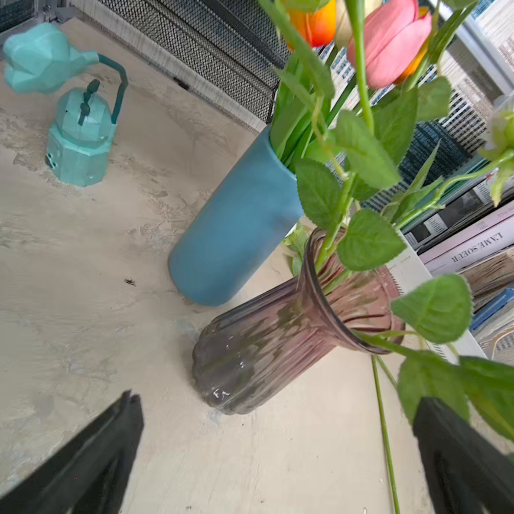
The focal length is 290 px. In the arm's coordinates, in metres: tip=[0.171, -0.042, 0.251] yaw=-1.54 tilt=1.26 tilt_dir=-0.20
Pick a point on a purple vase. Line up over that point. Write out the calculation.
Purple vase: at (271, 337)
Where the gripper would land: (116, 476)
Gap right in the image ≈ 0.059 m
Gap up in the image ≈ 0.078 m
Image right, in the arm's axes = (cos(yaw), sin(yaw)) = (cos(-1.54), sin(-1.54)) = (0.031, -1.000)
Image up, in the arm's axes = (-sin(yaw), cos(yaw)) = (1.000, 0.031)
Move = gap right · image right + gap up · image up = 0.059 · (0.031, -1.000) + 0.078 · (1.000, 0.031) = (0.080, -0.057) m
New position = tip + move = (0.171, -0.042) + (0.080, -0.057) = (0.251, -0.099) m
Distance to move = √(0.080² + (-0.057)²) = 0.098 m
Lined up before the move (within 0.02 m)? 0.098 ≥ 0.02, so no
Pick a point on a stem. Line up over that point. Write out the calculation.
Stem: at (386, 444)
Where the gripper would land: (116, 476)
Gap right in the image ≈ 0.348 m
Gap up in the image ≈ 0.050 m
Image right, in the arm's axes = (cos(yaw), sin(yaw)) = (cos(-1.54), sin(-1.54)) = (0.031, -1.000)
Image up, in the arm's axes = (-sin(yaw), cos(yaw)) = (1.000, 0.031)
Move = gap right · image right + gap up · image up = 0.348 · (0.031, -1.000) + 0.050 · (1.000, 0.031) = (0.061, -0.346) m
New position = tip + move = (0.171, -0.042) + (0.061, -0.346) = (0.232, -0.388) m
Distance to move = √(0.061² + (-0.346)²) = 0.351 m
Lined up before the move (within 0.02 m)? 0.351 ≥ 0.02, so no
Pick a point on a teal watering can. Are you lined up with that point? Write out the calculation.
Teal watering can: at (42, 57)
Where the gripper would land: (116, 476)
Gap right in the image ≈ -0.149 m
Gap up in the image ≈ 0.185 m
Image right, in the arm's axes = (cos(yaw), sin(yaw)) = (cos(-1.54), sin(-1.54)) = (0.031, -1.000)
Image up, in the arm's axes = (-sin(yaw), cos(yaw)) = (1.000, 0.031)
Move = gap right · image right + gap up · image up = -0.149 · (0.031, -1.000) + 0.185 · (1.000, 0.031) = (0.180, 0.155) m
New position = tip + move = (0.171, -0.042) + (0.180, 0.155) = (0.351, 0.113) m
Distance to move = √(0.180² + 0.155²) = 0.238 m
Lined up (within 0.02 m)? 0.238 ≥ 0.02, so no
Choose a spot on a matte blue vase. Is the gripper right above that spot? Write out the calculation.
Matte blue vase: at (250, 213)
Where the gripper would land: (116, 476)
Gap right in the image ≈ 0.018 m
Gap up in the image ≈ 0.167 m
Image right, in the arm's axes = (cos(yaw), sin(yaw)) = (cos(-1.54), sin(-1.54)) = (0.031, -1.000)
Image up, in the arm's axes = (-sin(yaw), cos(yaw)) = (1.000, 0.031)
Move = gap right · image right + gap up · image up = 0.018 · (0.031, -1.000) + 0.167 · (1.000, 0.031) = (0.168, -0.013) m
New position = tip + move = (0.171, -0.042) + (0.168, -0.013) = (0.339, -0.055) m
Distance to move = √(0.168² + (-0.013)²) = 0.169 m
Lined up (within 0.02 m)? 0.169 ≥ 0.02, so no
